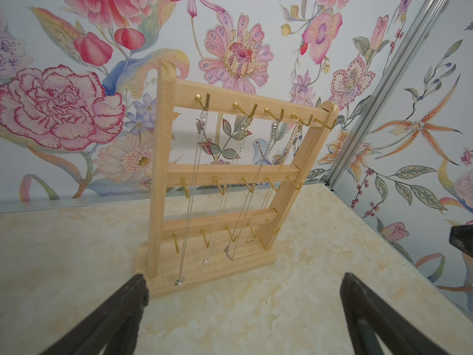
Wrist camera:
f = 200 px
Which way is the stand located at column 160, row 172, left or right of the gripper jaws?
left
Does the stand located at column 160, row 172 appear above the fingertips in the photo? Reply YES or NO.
YES
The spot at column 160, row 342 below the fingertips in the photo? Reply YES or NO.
YES
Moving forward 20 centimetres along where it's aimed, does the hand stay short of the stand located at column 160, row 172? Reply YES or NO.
NO
